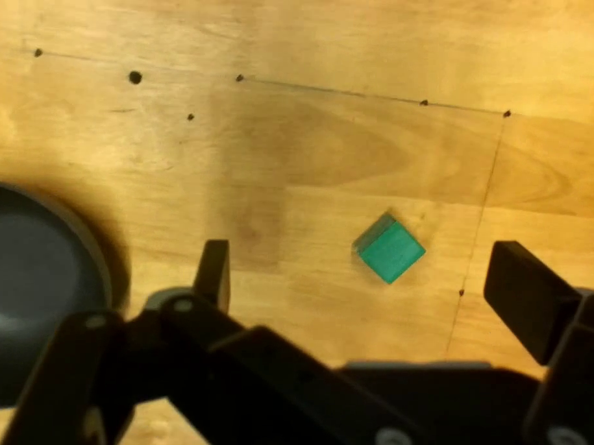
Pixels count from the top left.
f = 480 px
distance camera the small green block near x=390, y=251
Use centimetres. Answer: Around 34.8 centimetres.
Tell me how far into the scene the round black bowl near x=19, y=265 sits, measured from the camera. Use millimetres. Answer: Around 377 millimetres.
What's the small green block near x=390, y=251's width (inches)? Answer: Around 1.6 inches.
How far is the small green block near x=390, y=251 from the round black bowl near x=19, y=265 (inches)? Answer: Around 11.3 inches.
